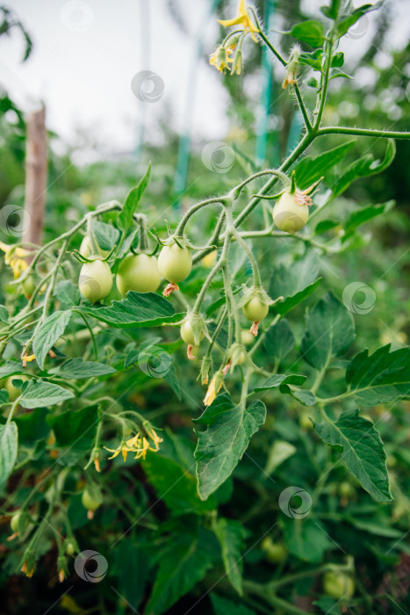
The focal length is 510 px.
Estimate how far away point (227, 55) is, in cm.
36.4
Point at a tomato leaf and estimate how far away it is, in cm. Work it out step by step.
Position in the image: (224, 440)
Opposite edges: (199, 495), (255, 401)
Apparent size = sqrt((255 - 199)**2 + (495 - 401)**2) = 109 px
Physical size ~ 7.1 cm
Distance = focal length * physical size / apparent size = 510 * 7.1 / 109 = 33.2 cm
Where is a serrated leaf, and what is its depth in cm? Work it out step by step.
Position in the image: (136, 311)
Opposite edges: (82, 311), (183, 313)
Apparent size = sqrt((183 - 82)**2 + (313 - 311)**2) = 101 px
Physical size ~ 7.0 cm
Distance = focal length * physical size / apparent size = 510 * 7.0 / 101 = 35.3 cm
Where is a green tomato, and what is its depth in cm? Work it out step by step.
Position in the image: (95, 280)
Opposite edges: (91, 302), (97, 258)
Apparent size = sqrt((97 - 91)**2 + (302 - 258)**2) = 44 px
Physical size ~ 3.2 cm
Distance = focal length * physical size / apparent size = 510 * 3.2 / 44 = 37.1 cm
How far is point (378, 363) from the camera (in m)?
0.39
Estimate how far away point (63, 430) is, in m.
0.42
